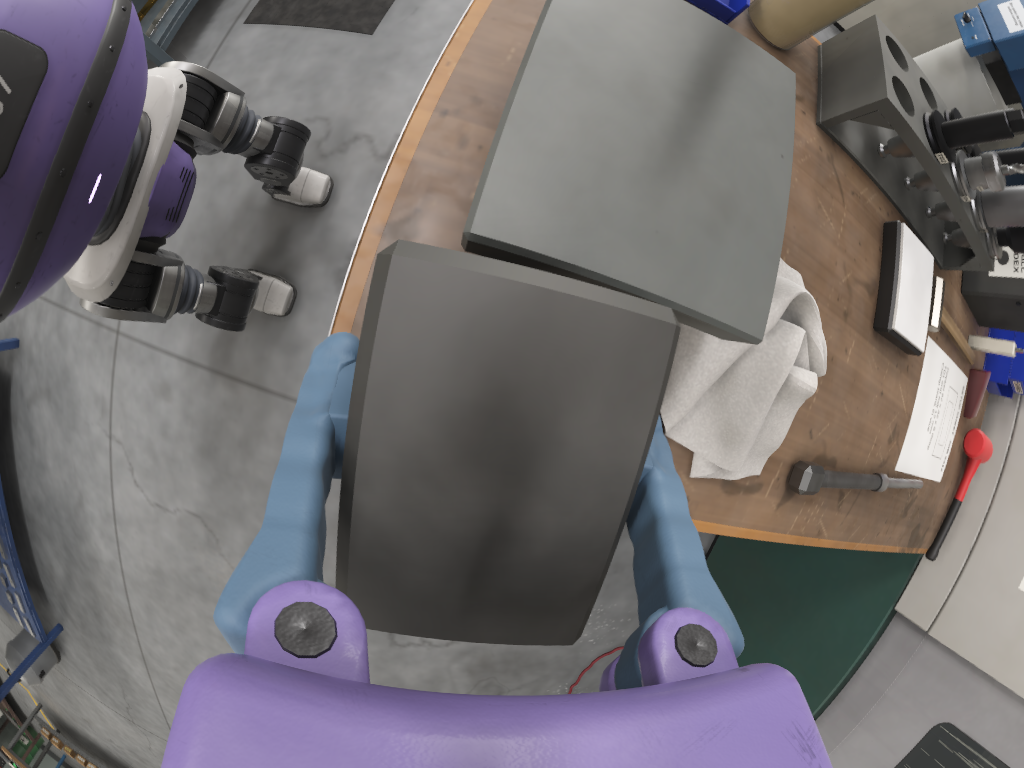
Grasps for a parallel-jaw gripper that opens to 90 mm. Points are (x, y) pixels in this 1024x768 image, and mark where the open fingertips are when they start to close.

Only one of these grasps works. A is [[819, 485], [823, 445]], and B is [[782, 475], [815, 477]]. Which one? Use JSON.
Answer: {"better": "B", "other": "misses"}

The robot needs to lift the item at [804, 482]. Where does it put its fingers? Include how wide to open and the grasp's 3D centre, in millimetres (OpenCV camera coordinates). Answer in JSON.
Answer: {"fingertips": [[792, 494], [808, 455]], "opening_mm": 48, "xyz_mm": [320, 101, 367]}

